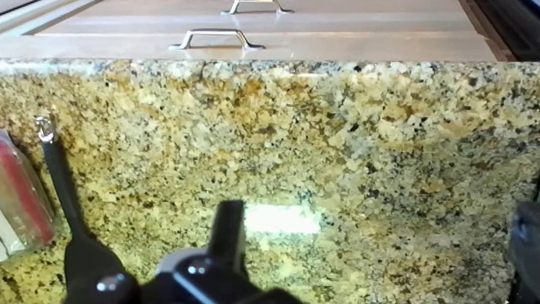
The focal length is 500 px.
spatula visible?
yes
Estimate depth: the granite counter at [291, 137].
56.9 cm
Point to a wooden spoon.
I'd need a view that shows the wooden spoon, and this one doesn't.
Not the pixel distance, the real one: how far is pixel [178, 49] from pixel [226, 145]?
14.5 cm
